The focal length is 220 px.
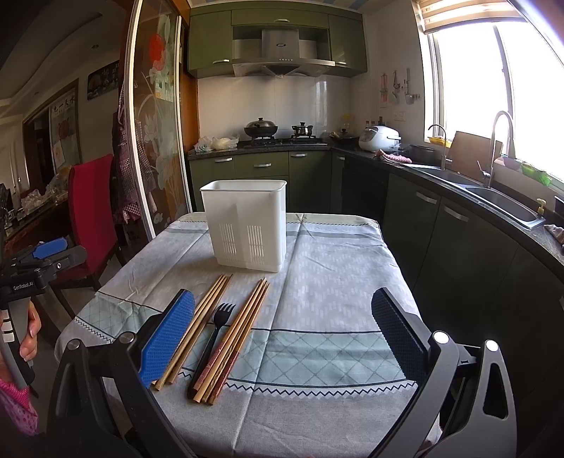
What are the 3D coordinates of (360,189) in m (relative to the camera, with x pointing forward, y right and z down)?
(1.402, 0.551, -0.300)

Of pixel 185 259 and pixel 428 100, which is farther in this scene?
pixel 428 100

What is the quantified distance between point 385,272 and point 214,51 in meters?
2.15

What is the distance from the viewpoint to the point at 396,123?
1.54m

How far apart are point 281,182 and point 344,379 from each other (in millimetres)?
316

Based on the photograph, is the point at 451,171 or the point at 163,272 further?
the point at 451,171

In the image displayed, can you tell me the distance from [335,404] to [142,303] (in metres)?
0.34

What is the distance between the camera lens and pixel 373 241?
47.8 cm

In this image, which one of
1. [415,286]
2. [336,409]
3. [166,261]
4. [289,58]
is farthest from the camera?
[289,58]

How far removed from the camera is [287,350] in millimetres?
249

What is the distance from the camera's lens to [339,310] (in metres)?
0.31

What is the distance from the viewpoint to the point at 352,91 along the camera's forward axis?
200.5 cm

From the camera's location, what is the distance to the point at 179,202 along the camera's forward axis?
1.55m

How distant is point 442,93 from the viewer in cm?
103.2

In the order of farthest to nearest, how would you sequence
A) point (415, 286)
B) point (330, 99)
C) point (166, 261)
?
1. point (330, 99)
2. point (415, 286)
3. point (166, 261)

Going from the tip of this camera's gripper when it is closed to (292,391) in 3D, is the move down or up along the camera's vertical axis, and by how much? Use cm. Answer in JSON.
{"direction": "down", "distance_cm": 14.3}

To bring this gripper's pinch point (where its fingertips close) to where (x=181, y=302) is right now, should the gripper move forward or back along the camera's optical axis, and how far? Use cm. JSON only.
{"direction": "back", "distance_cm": 3.2}

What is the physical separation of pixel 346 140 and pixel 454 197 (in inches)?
56.21

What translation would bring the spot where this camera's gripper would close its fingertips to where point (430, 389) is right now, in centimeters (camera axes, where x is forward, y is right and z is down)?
(-8.9, 4.4, 1.1)

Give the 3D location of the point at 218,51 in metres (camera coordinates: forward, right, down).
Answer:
(1.398, -0.563, -1.640)

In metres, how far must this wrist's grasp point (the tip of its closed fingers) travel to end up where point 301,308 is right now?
0.20

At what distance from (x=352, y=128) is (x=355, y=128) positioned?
1.48 inches

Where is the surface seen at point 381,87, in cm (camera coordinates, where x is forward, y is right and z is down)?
(158.2, 98.0, -140.2)

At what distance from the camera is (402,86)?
1.31m

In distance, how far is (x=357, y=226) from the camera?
0.56 metres

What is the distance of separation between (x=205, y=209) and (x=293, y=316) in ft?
0.76

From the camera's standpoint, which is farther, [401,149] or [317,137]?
[317,137]
